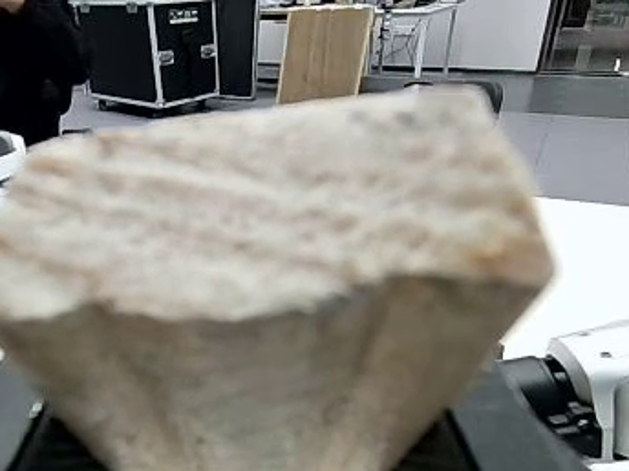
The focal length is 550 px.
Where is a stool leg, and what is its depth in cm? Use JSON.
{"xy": [256, 294], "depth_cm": 4.5}
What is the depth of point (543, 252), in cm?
4.5
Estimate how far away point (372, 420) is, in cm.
6.3
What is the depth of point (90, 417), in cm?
6.3
